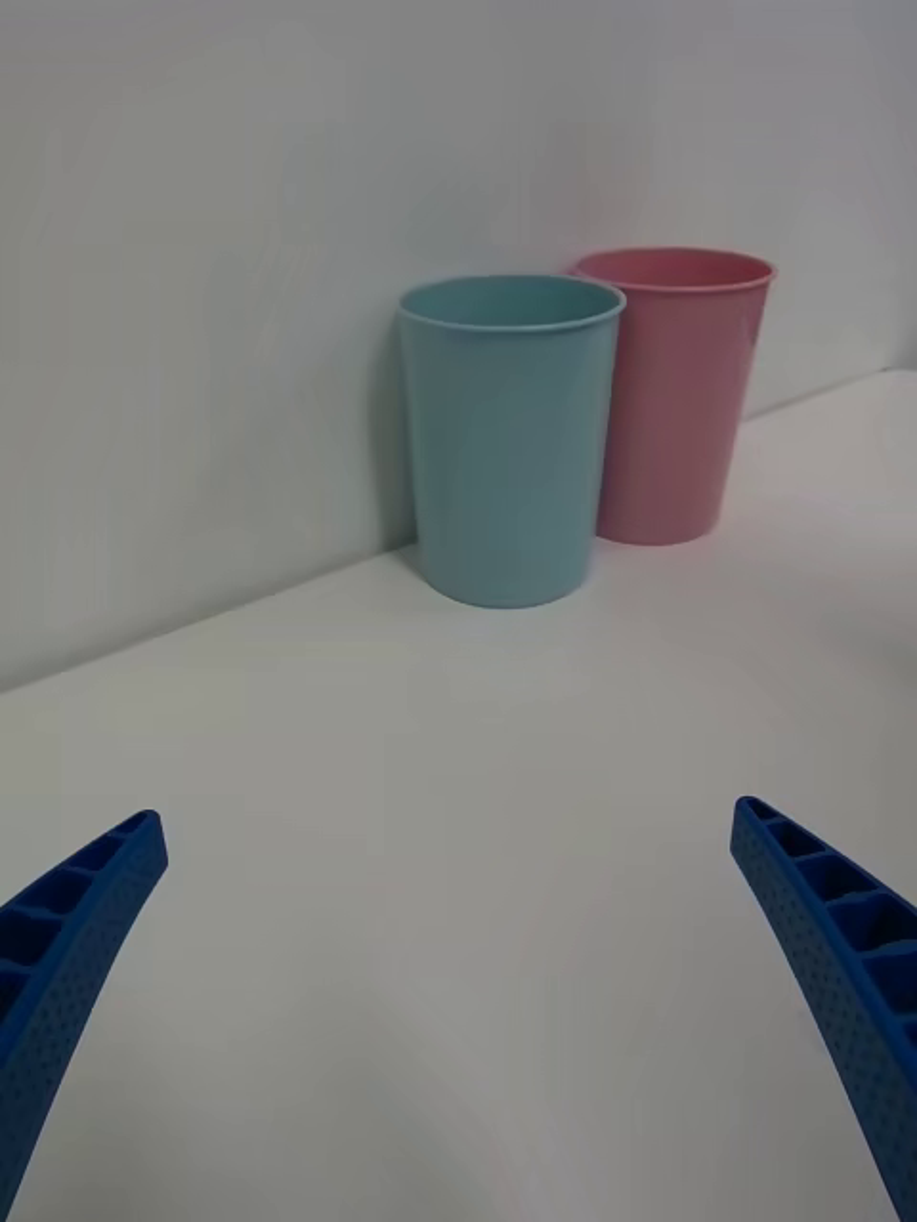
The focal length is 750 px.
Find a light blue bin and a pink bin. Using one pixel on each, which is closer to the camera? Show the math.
Light blue bin: pixel (507, 409), depth ≈ 51.7 cm
Pink bin: pixel (686, 346), depth ≈ 58.3 cm
Depths: 51.7 < 58.3
Answer: light blue bin
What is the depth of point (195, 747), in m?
0.496
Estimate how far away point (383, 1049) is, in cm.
33.6
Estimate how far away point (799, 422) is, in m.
0.912
